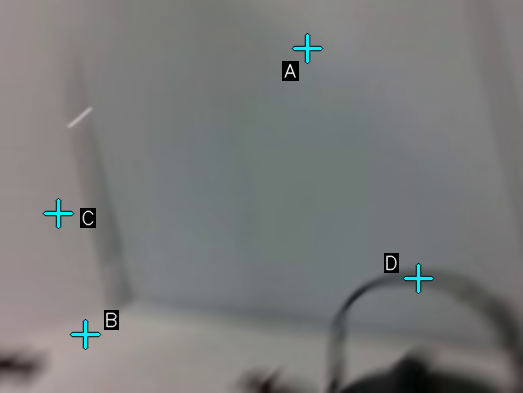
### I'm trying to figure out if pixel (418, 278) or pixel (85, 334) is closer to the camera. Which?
pixel (418, 278)

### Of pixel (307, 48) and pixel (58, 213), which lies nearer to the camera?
pixel (307, 48)

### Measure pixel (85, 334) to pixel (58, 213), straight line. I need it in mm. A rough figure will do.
231

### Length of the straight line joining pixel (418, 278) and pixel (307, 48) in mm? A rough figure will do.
317

